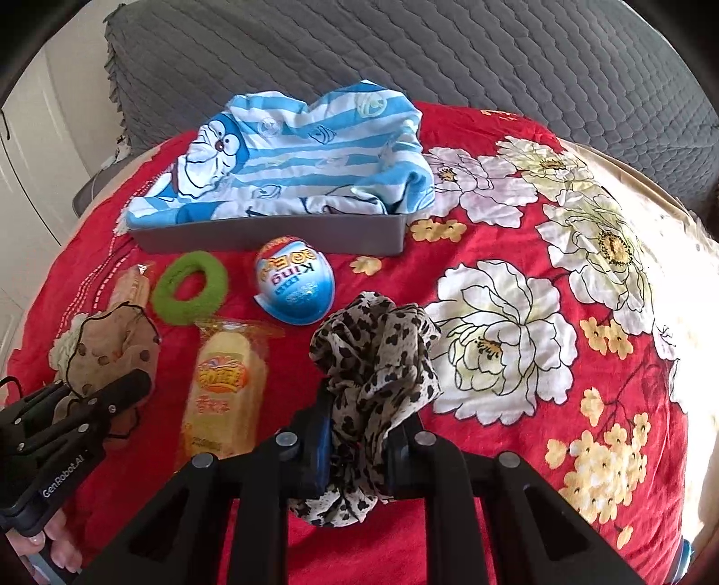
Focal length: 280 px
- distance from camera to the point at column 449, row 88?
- 41.1 cm.
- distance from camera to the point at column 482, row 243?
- 18.2 cm.
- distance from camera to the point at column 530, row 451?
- 11.0 cm.
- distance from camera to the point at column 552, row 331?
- 14.2 cm.
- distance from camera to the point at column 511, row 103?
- 39.7 cm.
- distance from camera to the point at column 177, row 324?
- 18.0 cm.
